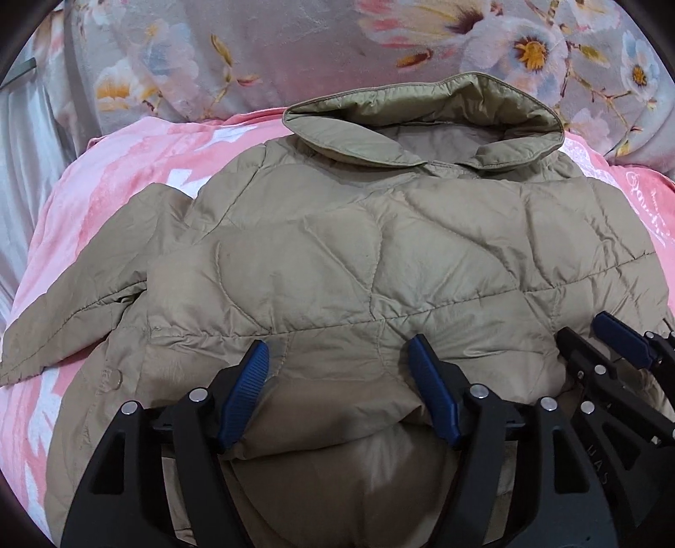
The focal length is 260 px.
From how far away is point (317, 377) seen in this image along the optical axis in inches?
4.00

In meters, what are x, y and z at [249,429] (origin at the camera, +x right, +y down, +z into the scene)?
(-0.033, 0.059, 0.081)

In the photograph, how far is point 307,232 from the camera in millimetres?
155

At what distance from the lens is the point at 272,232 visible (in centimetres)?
15.9

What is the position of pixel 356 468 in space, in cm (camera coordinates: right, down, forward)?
(0.7, 7.2, 7.6)

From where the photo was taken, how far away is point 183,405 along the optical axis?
61mm

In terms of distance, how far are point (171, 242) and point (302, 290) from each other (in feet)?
0.379

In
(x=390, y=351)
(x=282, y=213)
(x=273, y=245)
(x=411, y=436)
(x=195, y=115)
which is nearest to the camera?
(x=411, y=436)

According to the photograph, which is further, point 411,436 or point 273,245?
point 273,245

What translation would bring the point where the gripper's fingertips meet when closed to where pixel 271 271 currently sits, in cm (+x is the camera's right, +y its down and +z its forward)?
(-3.5, -3.6, 0.6)

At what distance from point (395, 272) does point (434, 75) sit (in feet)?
1.093

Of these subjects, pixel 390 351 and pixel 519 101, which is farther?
pixel 519 101

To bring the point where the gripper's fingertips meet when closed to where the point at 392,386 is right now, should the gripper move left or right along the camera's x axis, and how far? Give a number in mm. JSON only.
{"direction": "right", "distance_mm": 21}

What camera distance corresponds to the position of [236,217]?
17.6 centimetres

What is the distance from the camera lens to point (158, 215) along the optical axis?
185mm

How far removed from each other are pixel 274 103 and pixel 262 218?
0.323 metres

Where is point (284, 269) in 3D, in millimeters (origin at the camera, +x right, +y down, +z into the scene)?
(-28, -2, 137)

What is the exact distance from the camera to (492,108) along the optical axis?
0.180m

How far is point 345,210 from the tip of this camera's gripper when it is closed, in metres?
0.083

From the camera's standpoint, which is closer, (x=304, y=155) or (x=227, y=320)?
(x=227, y=320)

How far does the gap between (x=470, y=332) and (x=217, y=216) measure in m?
0.184

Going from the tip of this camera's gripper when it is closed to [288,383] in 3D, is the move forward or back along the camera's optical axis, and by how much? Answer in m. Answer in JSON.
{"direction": "back", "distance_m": 0.031}

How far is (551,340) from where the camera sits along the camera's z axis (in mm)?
101

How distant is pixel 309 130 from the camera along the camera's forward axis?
203 millimetres

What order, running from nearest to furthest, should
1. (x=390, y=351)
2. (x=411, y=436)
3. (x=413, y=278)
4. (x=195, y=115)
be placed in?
(x=411, y=436)
(x=390, y=351)
(x=413, y=278)
(x=195, y=115)

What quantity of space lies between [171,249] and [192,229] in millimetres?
23
